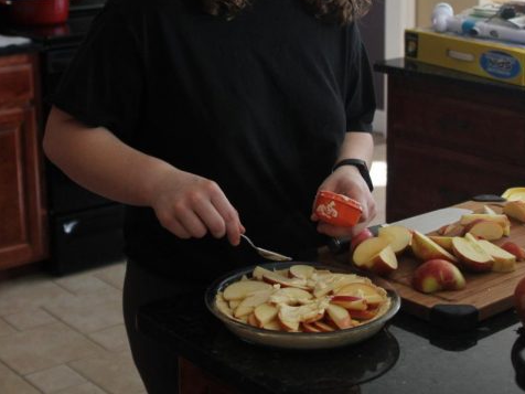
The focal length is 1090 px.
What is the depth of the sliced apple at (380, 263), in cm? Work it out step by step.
Edges: (370, 272), (395, 252)
Actual size ≈ 4.4 cm
Size in the image = √((395 - 370)² + (272 - 252)²) = 32 px
Depth = focal length · actual size / size in the image = 1090 · 4.4 / 32 = 149.9 cm
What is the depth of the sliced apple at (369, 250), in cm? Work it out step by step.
Edges: (354, 264), (384, 238)
Actual size ≈ 5.6 cm
Size in the image = √((384 - 354)² + (264 - 238)²) = 40 px
Depth = focal length · actual size / size in the image = 1090 · 5.6 / 40 = 152.6 cm
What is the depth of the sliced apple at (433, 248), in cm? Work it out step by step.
Edges: (411, 232), (455, 261)
Actual size ≈ 7.3 cm
Size in the image = √((455 - 411)² + (261 - 232)²) = 53 px
Depth = focal length · actual size / size in the image = 1090 · 7.3 / 53 = 150.1 cm
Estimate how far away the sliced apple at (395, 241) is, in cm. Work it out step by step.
Edges: (378, 236), (412, 236)
Actual size ≈ 4.9 cm
Size in the image = 412 - 378 = 34 px
Depth = focal length · actual size / size in the image = 1090 · 4.9 / 34 = 157.1 cm
